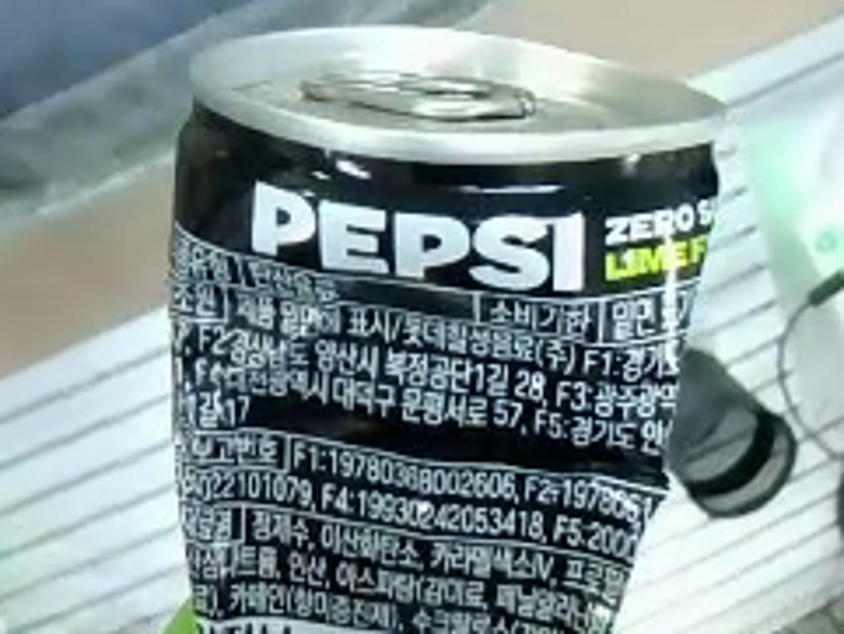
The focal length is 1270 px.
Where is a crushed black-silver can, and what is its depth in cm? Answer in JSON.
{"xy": [425, 397], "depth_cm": 10.2}
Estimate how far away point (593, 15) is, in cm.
60.9
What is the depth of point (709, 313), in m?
0.841
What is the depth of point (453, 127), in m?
0.098
